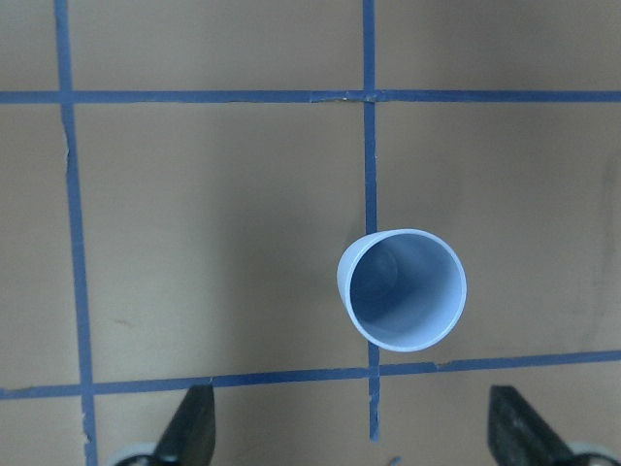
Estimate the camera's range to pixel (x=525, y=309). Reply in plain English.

About 40.3 centimetres from the camera.

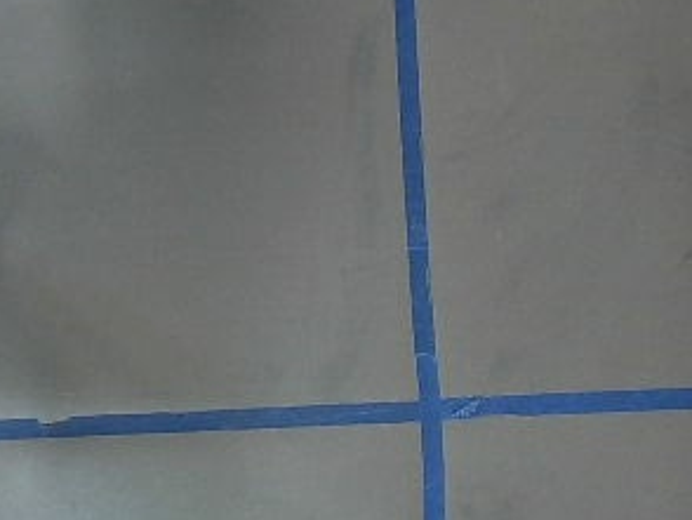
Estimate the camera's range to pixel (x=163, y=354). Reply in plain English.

About 52.5 centimetres from the camera.

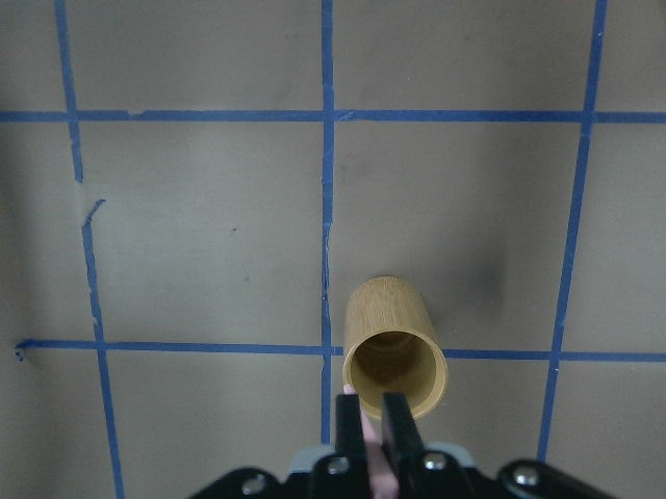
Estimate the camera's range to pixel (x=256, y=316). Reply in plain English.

About 50.3 centimetres from the camera.

